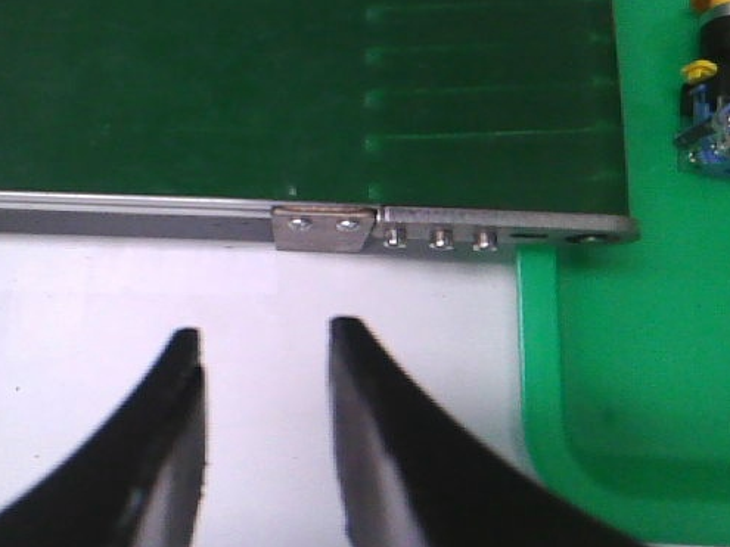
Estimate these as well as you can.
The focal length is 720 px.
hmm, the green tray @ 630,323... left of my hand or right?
The answer is right.
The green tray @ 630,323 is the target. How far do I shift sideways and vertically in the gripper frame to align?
It's 13.5 cm to the right and 7.3 cm down in the gripper's frame.
